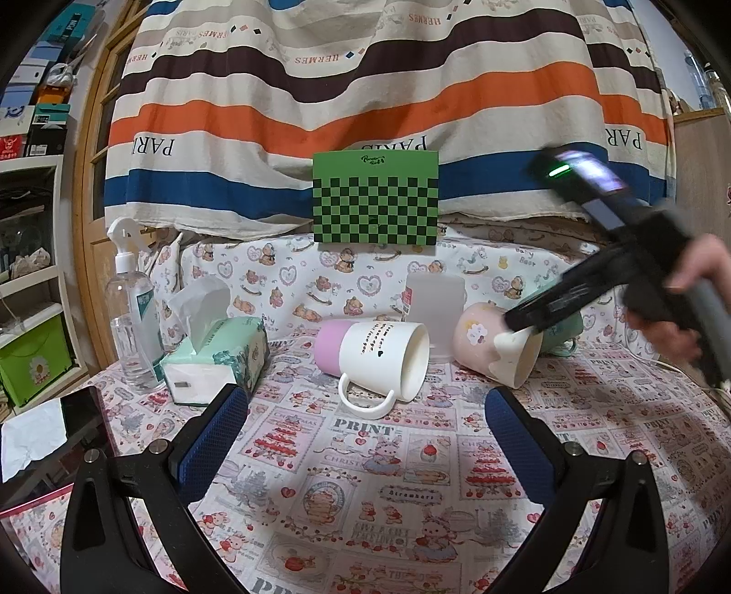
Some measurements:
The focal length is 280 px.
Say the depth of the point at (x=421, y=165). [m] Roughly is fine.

0.32m.

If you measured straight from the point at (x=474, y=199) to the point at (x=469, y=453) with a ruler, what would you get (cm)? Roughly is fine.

35cm.

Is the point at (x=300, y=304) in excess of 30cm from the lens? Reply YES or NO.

YES.

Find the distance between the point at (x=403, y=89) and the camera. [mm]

357mm.

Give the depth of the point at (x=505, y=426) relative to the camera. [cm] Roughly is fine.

9cm.

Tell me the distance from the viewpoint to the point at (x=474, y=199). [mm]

388mm.

